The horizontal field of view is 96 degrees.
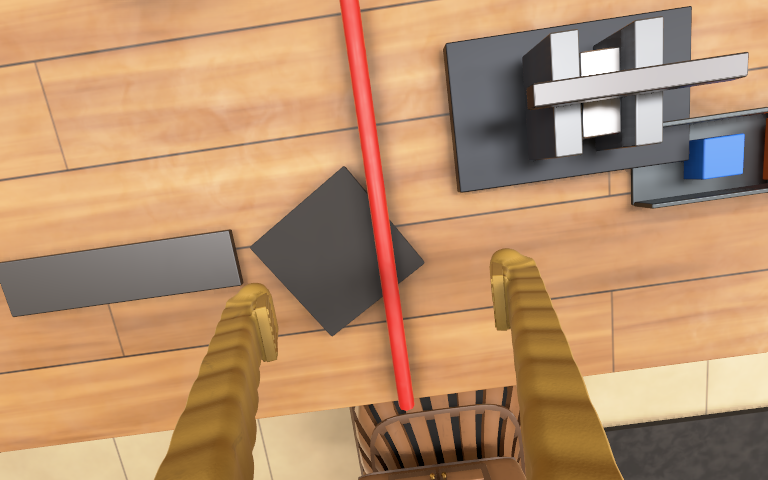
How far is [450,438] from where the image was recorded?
2.775 feet

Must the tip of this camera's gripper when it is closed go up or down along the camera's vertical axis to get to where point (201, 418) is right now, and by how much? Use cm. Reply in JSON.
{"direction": "down", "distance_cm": 1.7}

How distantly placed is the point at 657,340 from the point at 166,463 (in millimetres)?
552

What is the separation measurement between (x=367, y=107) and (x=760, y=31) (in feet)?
1.454

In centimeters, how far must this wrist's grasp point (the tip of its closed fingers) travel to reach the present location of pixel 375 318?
22.2

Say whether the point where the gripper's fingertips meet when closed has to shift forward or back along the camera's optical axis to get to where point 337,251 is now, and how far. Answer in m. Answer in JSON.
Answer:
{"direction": "forward", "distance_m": 0.184}

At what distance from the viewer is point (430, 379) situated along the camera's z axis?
45.9 cm

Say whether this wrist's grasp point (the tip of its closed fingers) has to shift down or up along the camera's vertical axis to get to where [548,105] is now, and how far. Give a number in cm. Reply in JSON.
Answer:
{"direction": "up", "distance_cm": 15.0}

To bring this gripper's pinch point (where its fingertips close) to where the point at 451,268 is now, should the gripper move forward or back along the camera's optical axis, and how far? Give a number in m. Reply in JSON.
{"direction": "forward", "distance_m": 0.200}

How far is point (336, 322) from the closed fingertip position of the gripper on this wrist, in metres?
0.219

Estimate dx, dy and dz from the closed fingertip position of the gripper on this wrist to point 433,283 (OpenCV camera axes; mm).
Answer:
(63, 18, 204)

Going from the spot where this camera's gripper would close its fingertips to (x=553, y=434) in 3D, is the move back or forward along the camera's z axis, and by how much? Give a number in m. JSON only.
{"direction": "back", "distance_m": 0.151}

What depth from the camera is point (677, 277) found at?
0.435m

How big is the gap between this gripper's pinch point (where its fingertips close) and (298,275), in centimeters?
21.5

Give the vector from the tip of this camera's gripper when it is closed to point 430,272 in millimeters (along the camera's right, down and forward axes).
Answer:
(59, 4, 201)

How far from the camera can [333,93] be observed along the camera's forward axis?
1.290 feet

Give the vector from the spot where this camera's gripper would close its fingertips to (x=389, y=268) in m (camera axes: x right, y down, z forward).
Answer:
(0.007, -0.003, 0.168)

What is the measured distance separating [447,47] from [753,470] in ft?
6.975

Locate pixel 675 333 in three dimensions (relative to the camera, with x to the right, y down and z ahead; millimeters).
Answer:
(377, 121, 449)

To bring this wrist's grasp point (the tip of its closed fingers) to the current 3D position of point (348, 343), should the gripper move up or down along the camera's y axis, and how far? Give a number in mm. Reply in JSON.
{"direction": "down", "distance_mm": 98}
